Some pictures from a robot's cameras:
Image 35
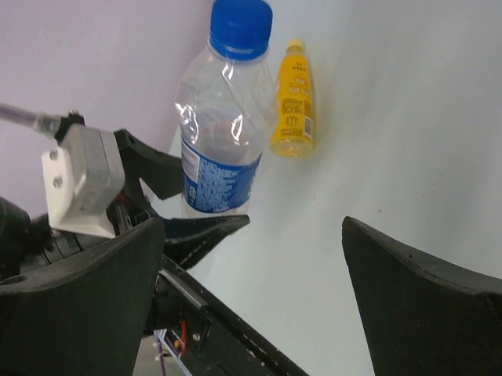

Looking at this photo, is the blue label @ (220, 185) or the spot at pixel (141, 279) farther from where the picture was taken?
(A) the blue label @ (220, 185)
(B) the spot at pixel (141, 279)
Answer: (A)
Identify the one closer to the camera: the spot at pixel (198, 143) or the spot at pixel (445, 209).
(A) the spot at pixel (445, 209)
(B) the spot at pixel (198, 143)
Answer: (B)
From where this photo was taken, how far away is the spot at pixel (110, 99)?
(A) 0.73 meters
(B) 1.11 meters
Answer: (A)
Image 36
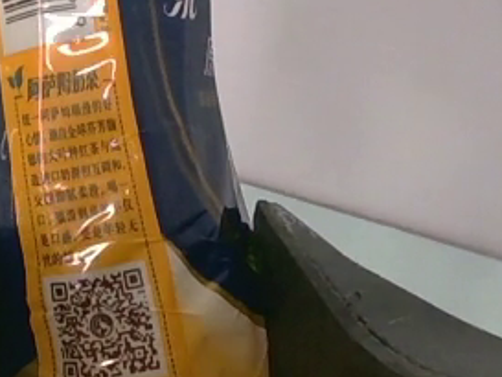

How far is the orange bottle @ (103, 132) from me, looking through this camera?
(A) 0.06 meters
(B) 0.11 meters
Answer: (B)
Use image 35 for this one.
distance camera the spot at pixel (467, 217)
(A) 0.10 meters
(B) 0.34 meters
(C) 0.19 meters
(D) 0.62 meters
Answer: (B)
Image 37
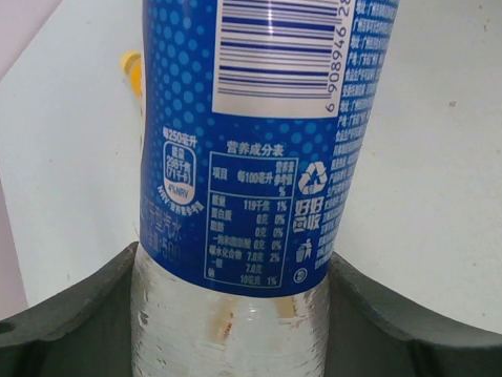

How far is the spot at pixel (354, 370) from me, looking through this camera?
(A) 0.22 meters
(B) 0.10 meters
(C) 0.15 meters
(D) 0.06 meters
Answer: (B)
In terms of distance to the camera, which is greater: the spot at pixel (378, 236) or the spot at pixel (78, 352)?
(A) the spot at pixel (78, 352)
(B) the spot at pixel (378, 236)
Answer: (B)
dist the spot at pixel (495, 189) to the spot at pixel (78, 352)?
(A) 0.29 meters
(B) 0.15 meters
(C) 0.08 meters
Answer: (A)
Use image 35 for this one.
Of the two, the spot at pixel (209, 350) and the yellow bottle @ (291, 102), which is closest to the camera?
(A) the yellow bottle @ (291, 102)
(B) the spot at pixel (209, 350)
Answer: (A)
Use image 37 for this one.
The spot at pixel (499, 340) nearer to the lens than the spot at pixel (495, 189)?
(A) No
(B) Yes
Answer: (B)
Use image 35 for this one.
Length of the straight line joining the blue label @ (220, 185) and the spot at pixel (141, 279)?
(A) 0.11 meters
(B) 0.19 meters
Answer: (A)
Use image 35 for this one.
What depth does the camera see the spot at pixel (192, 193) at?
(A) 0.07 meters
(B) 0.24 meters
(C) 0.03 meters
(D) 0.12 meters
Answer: (B)
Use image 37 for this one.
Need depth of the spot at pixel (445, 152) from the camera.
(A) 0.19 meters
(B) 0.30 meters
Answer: (B)
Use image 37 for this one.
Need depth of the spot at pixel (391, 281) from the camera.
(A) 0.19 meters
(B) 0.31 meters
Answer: (B)
